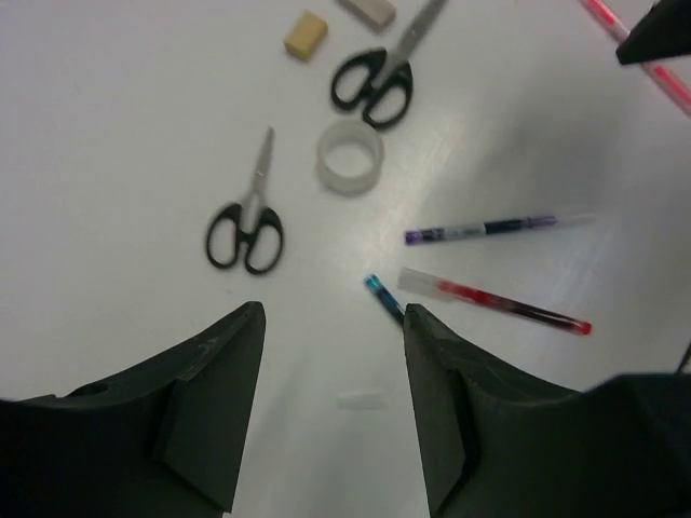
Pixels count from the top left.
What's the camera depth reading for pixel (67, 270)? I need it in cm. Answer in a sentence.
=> That's 32.0 centimeters.
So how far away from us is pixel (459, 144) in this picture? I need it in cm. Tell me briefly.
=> 32.5 centimeters from the camera.
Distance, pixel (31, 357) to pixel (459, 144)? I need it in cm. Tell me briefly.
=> Around 36.1 centimeters.
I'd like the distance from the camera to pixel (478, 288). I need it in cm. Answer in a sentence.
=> I'd estimate 30.8 centimeters.
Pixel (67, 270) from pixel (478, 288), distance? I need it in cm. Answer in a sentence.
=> My estimate is 31.1 centimeters.
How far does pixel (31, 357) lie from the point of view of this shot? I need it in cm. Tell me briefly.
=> About 31.1 centimeters from the camera.
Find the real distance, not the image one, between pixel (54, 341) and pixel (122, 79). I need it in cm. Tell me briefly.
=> 21.5 centimeters
